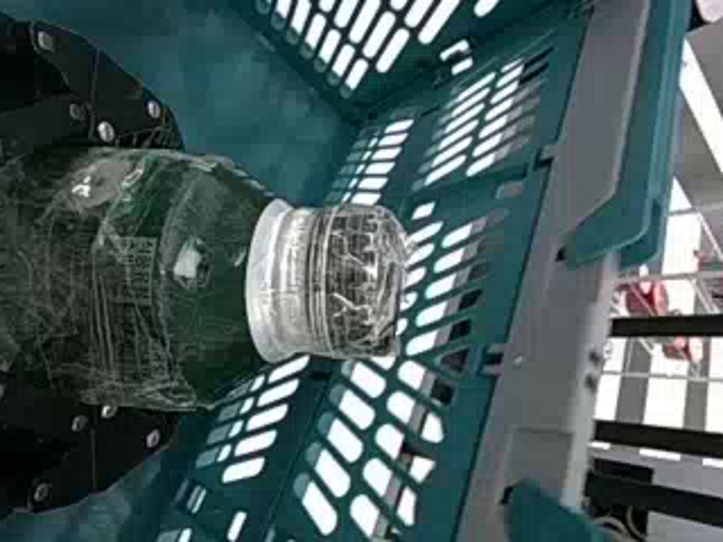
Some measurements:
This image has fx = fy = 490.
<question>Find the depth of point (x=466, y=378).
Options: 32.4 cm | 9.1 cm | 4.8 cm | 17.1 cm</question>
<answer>17.1 cm</answer>
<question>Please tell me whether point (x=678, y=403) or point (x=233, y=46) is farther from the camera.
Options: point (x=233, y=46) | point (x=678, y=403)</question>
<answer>point (x=678, y=403)</answer>
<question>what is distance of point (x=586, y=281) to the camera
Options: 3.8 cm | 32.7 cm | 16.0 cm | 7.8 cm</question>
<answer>16.0 cm</answer>
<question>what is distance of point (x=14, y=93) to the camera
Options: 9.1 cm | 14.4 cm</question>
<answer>14.4 cm</answer>
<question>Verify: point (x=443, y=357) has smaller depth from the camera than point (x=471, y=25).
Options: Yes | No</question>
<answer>Yes</answer>
